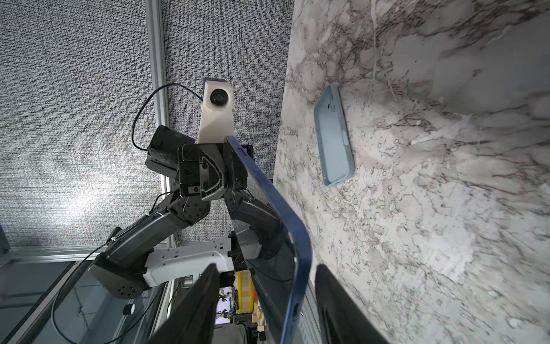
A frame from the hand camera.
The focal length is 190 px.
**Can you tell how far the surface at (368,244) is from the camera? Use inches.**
Around 9.2 inches.

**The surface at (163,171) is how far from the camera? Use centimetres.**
Maybe 31.8 centimetres.

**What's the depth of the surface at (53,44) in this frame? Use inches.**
Roughly 20.6 inches from the viewpoint.

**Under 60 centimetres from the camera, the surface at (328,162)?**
Yes

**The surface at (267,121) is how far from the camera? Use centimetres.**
Roughly 70.1 centimetres.

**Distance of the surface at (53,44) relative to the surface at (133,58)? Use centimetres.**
I'd say 19.7 centimetres.

